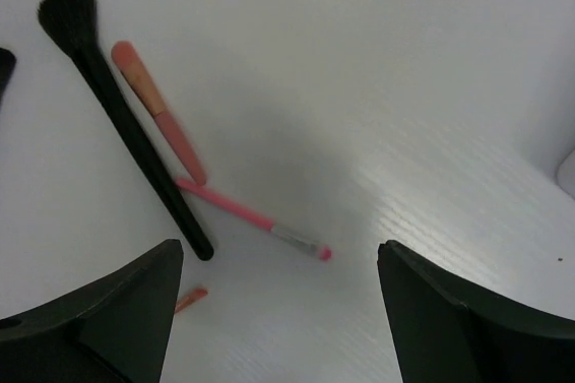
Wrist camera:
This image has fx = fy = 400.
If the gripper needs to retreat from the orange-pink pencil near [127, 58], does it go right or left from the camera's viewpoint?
Right.
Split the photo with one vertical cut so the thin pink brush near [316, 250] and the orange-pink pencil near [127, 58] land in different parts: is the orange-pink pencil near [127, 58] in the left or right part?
Left.
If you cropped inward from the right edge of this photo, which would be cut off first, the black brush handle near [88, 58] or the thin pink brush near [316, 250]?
The thin pink brush.
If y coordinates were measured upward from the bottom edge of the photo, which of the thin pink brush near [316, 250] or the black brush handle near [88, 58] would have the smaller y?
The thin pink brush.
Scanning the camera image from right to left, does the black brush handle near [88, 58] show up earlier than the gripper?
No.
